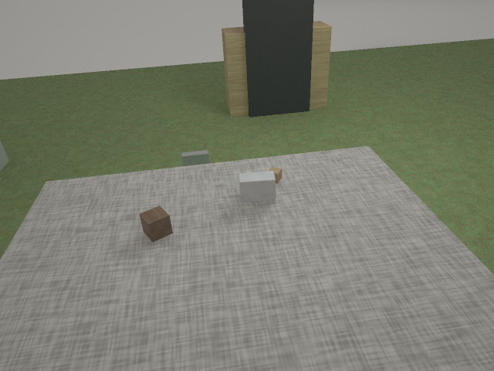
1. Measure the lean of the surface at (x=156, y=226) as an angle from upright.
0 degrees
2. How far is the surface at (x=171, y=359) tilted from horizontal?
0 degrees
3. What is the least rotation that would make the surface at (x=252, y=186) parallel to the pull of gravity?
0 degrees
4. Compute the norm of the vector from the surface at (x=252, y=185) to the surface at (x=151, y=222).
21.0 centimeters
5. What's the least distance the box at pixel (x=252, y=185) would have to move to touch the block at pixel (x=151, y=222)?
15.4 centimeters
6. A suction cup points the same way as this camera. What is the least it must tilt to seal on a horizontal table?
58 degrees
